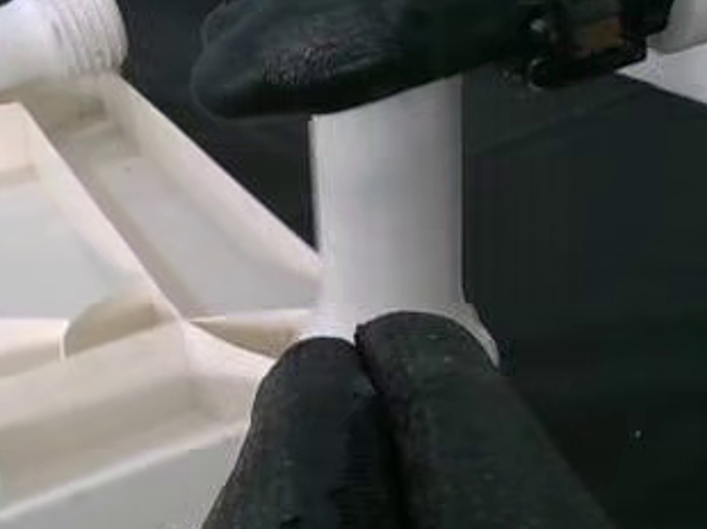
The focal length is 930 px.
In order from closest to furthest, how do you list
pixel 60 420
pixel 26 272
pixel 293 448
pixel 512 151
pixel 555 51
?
pixel 293 448
pixel 555 51
pixel 60 420
pixel 26 272
pixel 512 151

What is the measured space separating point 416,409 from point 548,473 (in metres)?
0.012

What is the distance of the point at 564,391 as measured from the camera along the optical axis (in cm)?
27.3

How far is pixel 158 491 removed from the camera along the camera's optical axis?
21.6cm

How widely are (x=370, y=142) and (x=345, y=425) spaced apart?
12.7 cm

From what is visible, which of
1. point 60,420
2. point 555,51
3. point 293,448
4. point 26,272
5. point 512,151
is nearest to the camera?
point 293,448

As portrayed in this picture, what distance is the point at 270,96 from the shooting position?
175 millimetres

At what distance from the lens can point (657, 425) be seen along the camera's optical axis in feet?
0.851

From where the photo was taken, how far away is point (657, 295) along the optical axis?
0.313 meters

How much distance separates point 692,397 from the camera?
0.269 meters

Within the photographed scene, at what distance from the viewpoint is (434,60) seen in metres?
0.176

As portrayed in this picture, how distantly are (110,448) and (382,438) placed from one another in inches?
6.93

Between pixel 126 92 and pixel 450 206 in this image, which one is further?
pixel 126 92

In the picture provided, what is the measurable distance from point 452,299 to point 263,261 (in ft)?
0.400

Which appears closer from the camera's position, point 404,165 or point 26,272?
point 404,165

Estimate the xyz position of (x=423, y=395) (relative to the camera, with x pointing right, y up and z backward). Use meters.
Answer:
(0.006, -0.011, -0.078)

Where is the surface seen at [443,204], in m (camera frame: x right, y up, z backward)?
(0.020, 0.013, -0.209)

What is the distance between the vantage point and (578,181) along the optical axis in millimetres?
389

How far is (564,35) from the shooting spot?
0.181 metres

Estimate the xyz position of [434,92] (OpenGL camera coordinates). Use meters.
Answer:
(0.017, 0.036, -0.195)

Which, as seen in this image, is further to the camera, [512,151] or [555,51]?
[512,151]

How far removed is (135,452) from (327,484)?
17.8 cm

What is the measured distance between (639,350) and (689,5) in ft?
0.429
